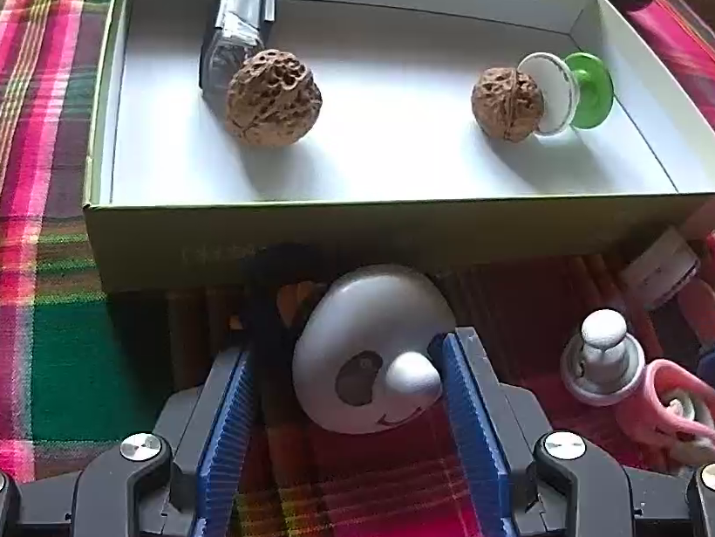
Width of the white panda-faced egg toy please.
0.030 meters
